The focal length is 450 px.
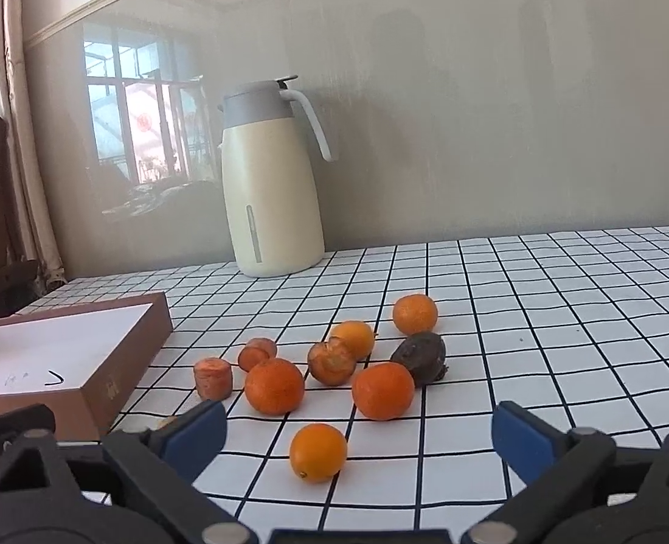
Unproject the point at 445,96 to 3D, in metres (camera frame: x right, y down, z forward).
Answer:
(0.165, -0.269, 0.642)

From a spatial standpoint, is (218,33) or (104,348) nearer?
(104,348)

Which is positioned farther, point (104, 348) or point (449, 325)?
point (104, 348)

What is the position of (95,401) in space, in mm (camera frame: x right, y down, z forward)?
(-181, 94, 298)

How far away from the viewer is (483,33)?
600 mm

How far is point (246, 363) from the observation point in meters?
0.364

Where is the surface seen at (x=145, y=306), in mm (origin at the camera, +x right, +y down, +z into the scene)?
(-214, 37, 481)

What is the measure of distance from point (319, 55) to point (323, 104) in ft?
0.268

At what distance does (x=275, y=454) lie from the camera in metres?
0.264

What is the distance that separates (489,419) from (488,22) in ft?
1.955

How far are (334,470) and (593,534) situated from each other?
19.8 cm

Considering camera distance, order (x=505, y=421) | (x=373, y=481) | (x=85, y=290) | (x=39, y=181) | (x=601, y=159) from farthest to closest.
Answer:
1. (x=39, y=181)
2. (x=85, y=290)
3. (x=601, y=159)
4. (x=373, y=481)
5. (x=505, y=421)

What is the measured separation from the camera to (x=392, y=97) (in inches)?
25.98

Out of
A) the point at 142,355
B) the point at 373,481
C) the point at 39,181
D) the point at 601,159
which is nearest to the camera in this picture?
the point at 373,481

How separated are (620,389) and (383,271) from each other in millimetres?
361

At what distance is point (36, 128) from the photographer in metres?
0.810

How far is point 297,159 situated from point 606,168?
0.477 metres

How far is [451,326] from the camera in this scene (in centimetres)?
40.2

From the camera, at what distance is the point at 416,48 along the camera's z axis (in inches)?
24.81

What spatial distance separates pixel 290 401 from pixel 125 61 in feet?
2.449

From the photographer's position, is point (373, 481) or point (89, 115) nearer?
point (373, 481)

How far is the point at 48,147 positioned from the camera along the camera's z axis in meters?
0.815

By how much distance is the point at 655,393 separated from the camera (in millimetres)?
240
